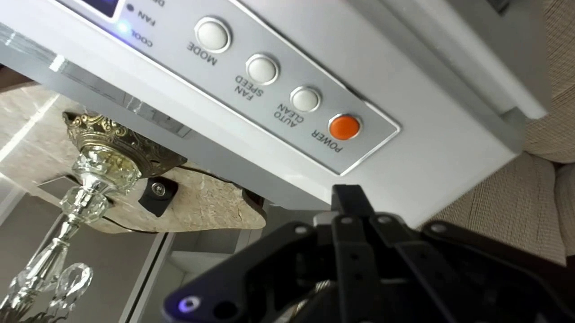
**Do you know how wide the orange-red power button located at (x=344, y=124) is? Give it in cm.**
approximately 1.6 centimetres

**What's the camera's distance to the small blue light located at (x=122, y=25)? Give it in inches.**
approximately 5.8 inches

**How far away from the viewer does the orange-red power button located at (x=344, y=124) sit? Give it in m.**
approximately 0.176 metres

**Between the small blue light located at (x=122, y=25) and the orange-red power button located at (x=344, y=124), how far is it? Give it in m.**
approximately 0.115 metres

